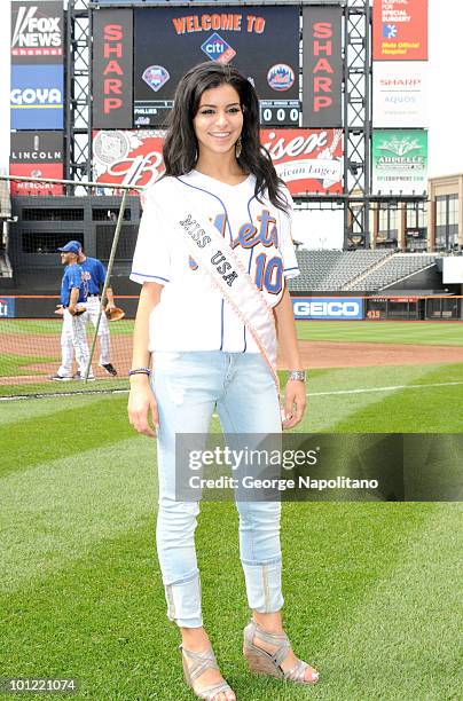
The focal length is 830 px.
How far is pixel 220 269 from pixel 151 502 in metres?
2.89

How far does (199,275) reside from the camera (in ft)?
8.81

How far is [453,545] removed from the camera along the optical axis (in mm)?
4363

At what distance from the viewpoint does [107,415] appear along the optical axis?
870 centimetres

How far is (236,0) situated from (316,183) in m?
12.4

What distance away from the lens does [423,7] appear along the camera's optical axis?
53.1 metres

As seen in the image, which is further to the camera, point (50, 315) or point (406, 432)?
point (50, 315)

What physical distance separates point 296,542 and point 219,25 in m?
51.5

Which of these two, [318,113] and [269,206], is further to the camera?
[318,113]

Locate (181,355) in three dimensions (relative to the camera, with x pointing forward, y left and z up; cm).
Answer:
(268, 16, -2)

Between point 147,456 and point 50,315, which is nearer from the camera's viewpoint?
point 147,456

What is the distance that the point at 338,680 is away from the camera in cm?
279

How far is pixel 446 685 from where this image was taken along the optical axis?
277 cm

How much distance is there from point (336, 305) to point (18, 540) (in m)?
38.7

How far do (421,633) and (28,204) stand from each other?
169ft

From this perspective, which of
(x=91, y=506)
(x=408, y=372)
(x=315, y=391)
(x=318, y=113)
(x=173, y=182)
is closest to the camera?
(x=173, y=182)

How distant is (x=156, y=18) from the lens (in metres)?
51.2

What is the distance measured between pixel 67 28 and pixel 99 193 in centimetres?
1085

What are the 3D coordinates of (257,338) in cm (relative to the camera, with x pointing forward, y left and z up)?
(271, -8, 4)

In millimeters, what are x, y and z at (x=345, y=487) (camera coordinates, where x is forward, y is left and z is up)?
(5961, -816, -980)

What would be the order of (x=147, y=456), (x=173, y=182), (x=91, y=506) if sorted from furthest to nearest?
(x=147, y=456)
(x=91, y=506)
(x=173, y=182)

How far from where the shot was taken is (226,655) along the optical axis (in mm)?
3010

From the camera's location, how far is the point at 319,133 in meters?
51.2
